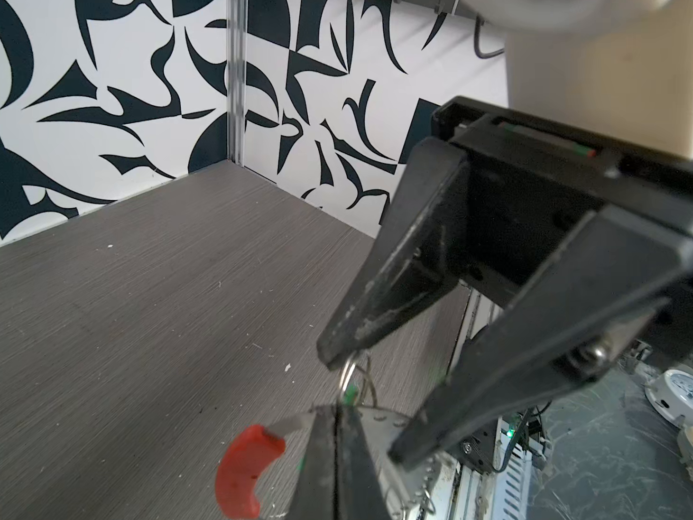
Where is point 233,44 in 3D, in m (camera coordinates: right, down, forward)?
(-0.279, -0.498, 0.751)

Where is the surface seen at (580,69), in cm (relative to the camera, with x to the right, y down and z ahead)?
(6.0, -4.6, 8.2)

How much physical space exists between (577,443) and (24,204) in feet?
3.160

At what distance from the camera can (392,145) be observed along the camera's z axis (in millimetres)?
707

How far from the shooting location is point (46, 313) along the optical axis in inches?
17.41

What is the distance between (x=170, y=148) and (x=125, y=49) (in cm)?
20.8

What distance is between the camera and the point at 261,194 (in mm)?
790

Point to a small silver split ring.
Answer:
(347, 372)

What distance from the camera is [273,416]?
41.8 centimetres

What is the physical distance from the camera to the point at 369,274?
104 millimetres

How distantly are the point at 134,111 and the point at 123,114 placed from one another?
0.024 meters

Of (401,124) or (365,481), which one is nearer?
(365,481)

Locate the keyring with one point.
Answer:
[247,469]

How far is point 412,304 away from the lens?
12.9 cm

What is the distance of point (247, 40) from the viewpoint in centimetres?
75.1

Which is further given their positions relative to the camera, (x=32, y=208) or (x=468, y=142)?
(x=32, y=208)

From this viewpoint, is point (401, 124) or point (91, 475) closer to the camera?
point (91, 475)

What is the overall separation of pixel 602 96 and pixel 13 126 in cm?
73.2

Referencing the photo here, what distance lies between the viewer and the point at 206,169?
2.711 feet
